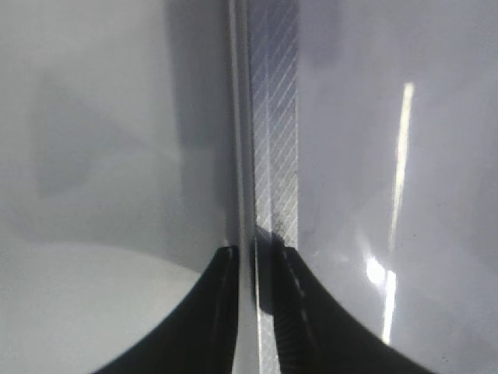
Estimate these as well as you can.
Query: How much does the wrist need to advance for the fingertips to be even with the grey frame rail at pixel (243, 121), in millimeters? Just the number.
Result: 15
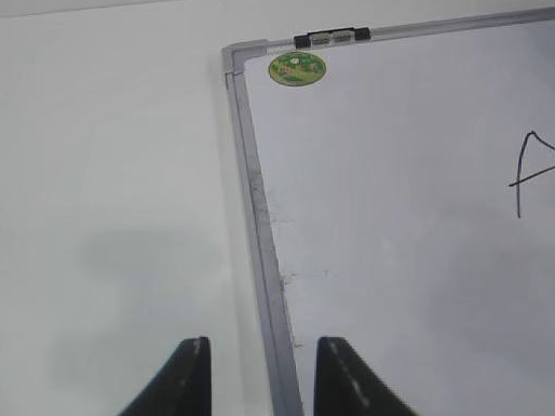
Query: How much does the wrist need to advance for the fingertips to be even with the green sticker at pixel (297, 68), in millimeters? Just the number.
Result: 438
